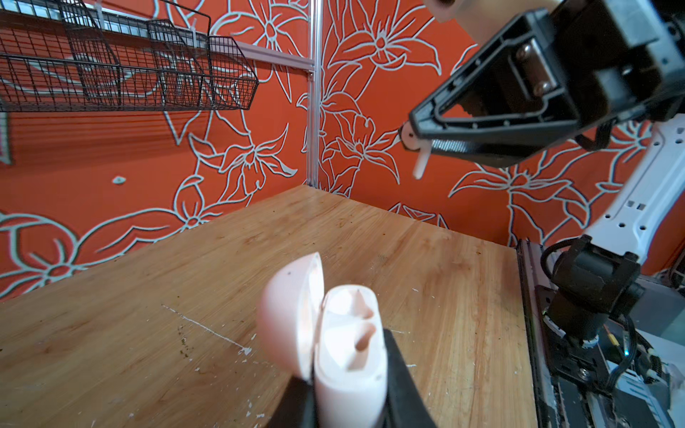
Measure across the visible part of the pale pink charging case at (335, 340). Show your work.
Physical size ≈ 3.1 cm
Edge pixels: (293, 373), (378, 308)
Size in pixels = √((378 - 293)² + (373 - 308)²) = 107 px
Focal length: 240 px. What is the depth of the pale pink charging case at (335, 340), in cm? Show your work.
Distance from the camera = focal length · physical size / size in pixels = 240 · 3.1 / 107 = 7.0 cm
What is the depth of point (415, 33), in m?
0.67
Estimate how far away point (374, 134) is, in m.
0.82
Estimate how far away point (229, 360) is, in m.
0.31
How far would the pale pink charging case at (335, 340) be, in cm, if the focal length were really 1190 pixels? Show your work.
Distance from the camera = focal length · physical size / size in pixels = 1190 · 3.1 / 107 = 34.5 cm
